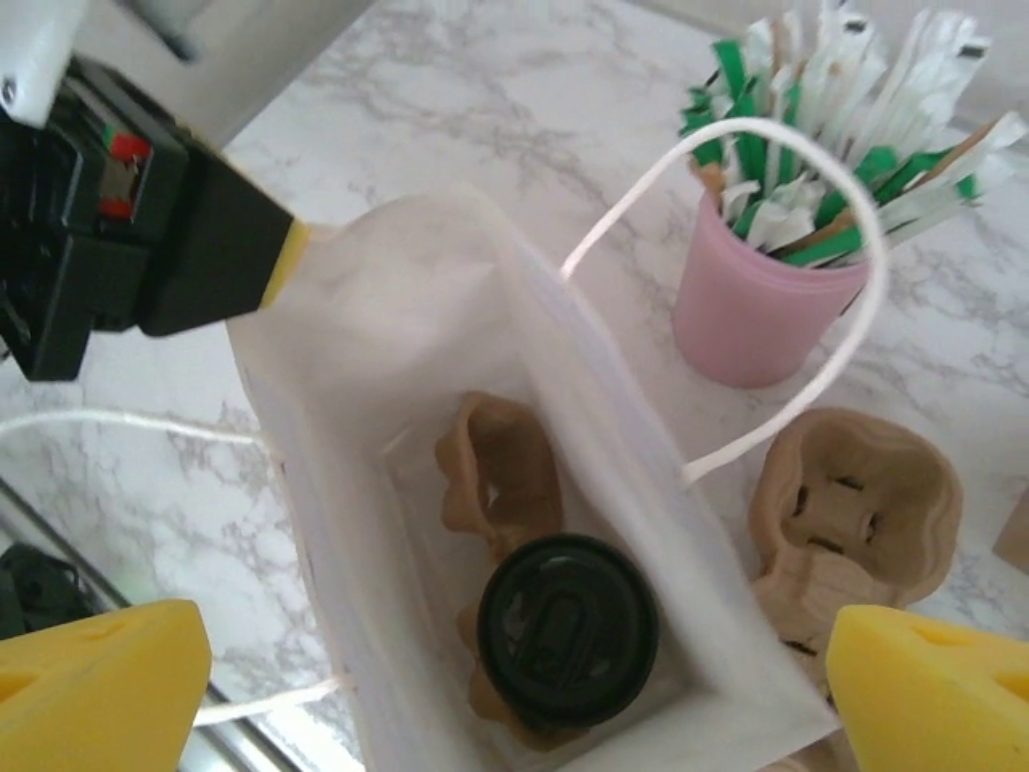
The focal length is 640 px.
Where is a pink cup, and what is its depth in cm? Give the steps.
Location: (751, 314)
Endpoints: (684, 277), (820, 335)
Span in the image = sqrt((820 - 684)**2 + (335 - 277)**2) = 148 px
Actual span ~ 9.4 cm
Depth = focal length * actual span / span in the image = 640 * 9.4 / 148 = 40.6 cm
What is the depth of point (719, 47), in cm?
31.2
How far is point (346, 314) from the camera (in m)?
0.290
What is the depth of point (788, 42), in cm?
31.6
